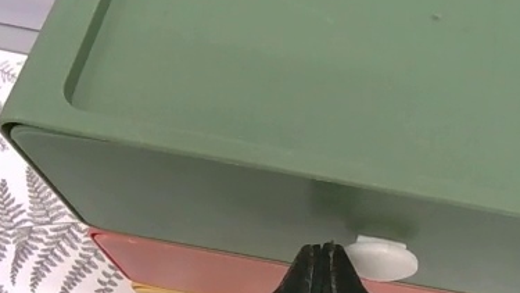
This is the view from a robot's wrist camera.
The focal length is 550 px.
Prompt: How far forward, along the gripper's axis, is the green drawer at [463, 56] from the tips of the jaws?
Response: 38 mm

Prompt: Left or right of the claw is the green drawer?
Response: right

